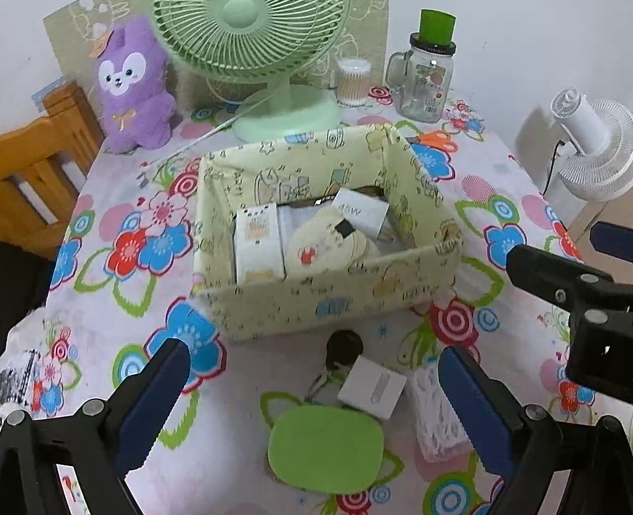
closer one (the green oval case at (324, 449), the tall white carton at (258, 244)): the green oval case
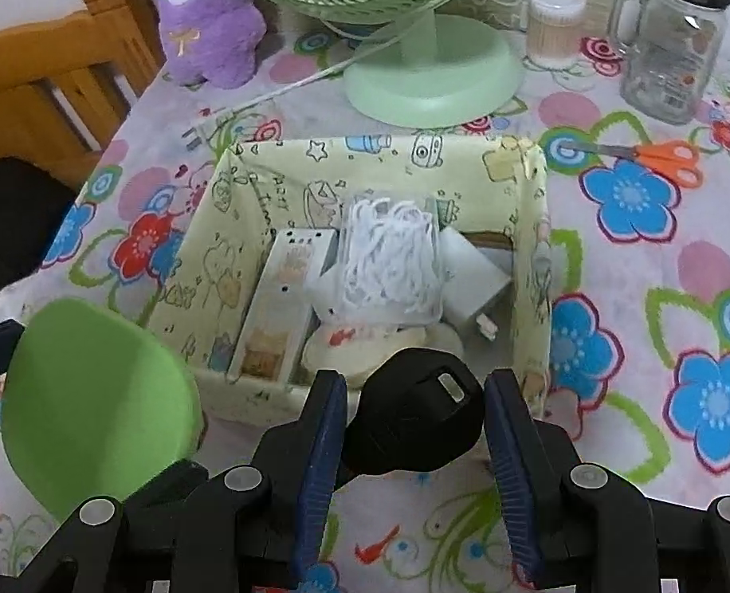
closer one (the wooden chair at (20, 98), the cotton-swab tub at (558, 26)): the cotton-swab tub
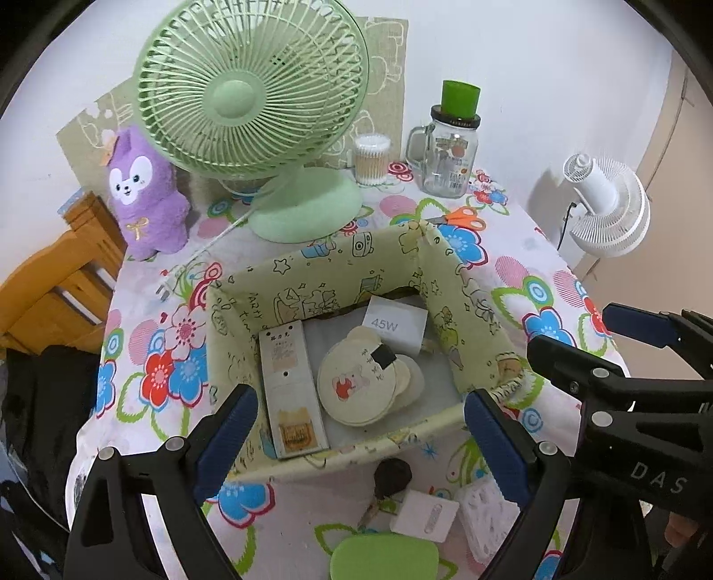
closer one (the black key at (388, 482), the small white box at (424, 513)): the small white box
